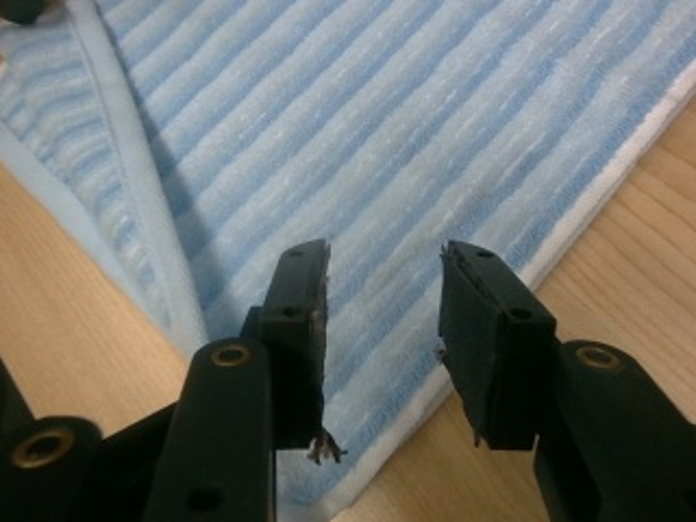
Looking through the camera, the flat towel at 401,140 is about 191 mm away.
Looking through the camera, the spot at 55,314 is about 184 mm away.
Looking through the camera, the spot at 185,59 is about 217 mm away.
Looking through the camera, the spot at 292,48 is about 212 mm away.
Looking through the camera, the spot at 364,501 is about 150 mm away.
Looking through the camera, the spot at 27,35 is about 231 mm away.
